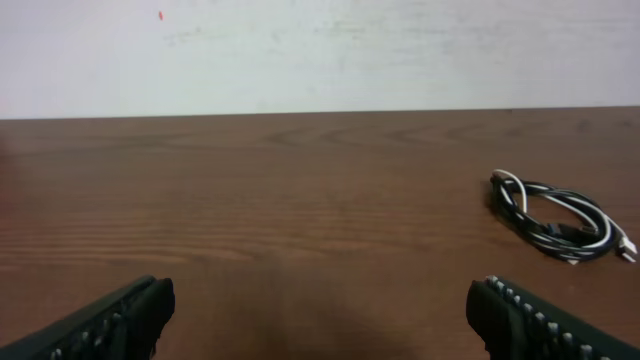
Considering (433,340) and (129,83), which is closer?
(433,340)

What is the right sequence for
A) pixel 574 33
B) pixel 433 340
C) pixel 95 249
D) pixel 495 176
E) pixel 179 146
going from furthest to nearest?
pixel 574 33 > pixel 179 146 > pixel 495 176 > pixel 95 249 > pixel 433 340

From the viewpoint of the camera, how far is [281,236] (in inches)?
13.44

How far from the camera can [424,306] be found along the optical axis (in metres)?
0.274

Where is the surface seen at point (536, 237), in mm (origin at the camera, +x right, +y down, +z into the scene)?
(213, 57, 320)

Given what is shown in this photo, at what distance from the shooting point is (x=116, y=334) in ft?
0.250

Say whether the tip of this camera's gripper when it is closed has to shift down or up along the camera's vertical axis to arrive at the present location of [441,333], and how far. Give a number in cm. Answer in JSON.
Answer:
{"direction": "down", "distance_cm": 8.7}

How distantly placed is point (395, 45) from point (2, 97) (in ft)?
2.242

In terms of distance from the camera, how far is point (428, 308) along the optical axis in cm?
27.3

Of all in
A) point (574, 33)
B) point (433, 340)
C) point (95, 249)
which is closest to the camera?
point (433, 340)

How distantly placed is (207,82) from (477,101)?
0.497 metres

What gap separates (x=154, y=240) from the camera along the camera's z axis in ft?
1.101

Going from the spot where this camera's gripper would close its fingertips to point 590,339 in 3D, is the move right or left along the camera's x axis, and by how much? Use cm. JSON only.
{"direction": "right", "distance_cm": 5.2}

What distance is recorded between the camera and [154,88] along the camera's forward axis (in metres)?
0.565

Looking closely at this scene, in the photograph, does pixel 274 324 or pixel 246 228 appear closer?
pixel 274 324

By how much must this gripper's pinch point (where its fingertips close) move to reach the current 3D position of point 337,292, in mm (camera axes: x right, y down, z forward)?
(14, 65, 190)

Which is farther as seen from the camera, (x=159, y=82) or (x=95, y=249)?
(x=159, y=82)

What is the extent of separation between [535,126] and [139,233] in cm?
62.4

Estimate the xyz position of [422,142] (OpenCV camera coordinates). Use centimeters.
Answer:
(15.7, -6.0, 51.1)

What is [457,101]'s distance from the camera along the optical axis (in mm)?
611

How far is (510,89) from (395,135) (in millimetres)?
263

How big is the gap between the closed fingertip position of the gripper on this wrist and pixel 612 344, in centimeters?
6.5

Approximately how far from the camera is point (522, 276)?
0.299 m

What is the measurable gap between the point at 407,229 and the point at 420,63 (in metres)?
0.346

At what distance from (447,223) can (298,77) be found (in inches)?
14.13

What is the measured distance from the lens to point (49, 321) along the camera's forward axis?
10.29 inches

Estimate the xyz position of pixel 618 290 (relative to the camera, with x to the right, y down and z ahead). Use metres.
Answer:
(0.264, 0.098, 0.287)
